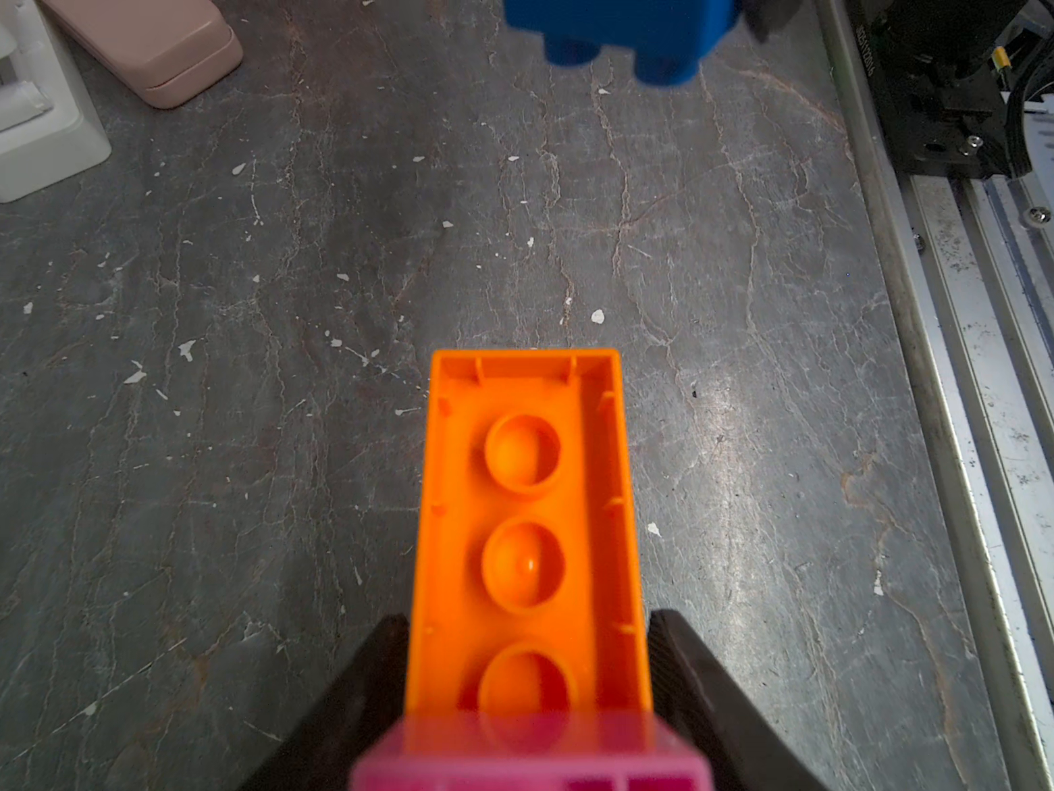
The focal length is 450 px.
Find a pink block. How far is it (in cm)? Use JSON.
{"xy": [634, 747], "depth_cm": 5.2}
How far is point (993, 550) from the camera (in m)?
0.184
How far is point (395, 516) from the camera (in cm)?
19.0
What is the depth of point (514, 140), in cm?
27.3
